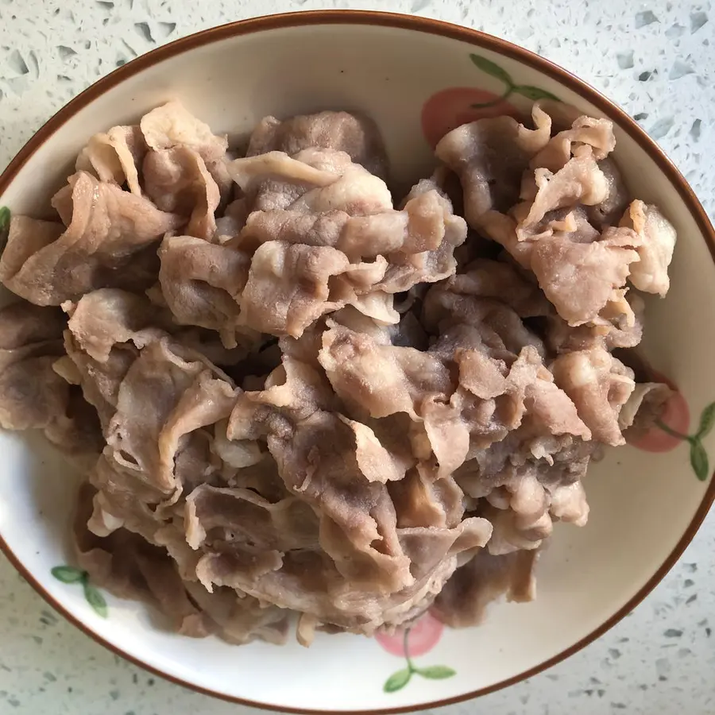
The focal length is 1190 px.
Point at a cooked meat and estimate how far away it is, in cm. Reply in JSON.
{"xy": [322, 137], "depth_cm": 33.0}
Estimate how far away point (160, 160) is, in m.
0.321
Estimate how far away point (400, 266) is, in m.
0.316
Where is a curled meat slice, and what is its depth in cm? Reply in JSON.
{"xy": [357, 228], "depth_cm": 30.6}
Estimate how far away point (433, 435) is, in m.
0.310
